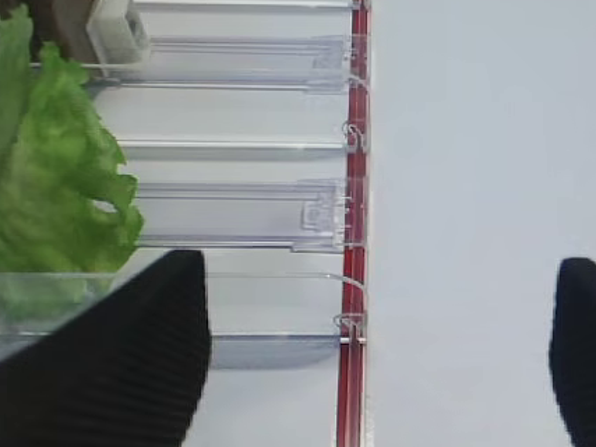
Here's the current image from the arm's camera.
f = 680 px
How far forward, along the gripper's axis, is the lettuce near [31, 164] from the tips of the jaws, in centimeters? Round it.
14 centimeters
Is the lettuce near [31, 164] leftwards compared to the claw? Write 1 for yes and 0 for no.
1
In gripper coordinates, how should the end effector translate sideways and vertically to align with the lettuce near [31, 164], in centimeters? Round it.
left 14 centimeters, then down 3 centimeters
